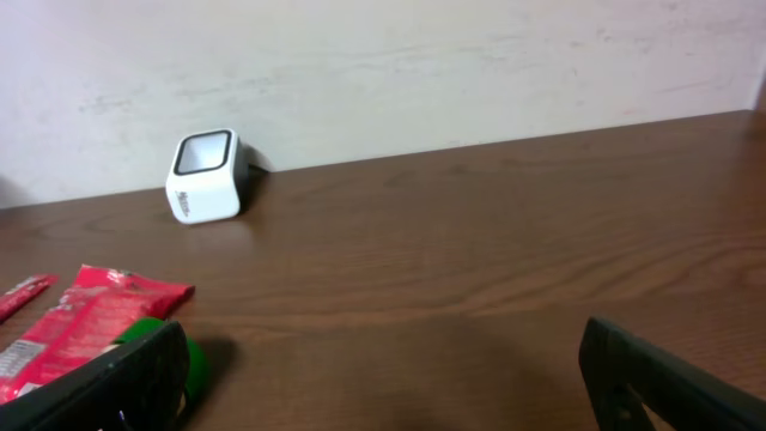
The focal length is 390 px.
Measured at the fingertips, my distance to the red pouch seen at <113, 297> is 34 cm.
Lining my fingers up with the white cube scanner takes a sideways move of 22 cm left.
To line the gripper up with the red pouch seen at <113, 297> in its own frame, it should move 24 cm left and 14 cm down.
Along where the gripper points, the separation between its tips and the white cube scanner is 38 cm.
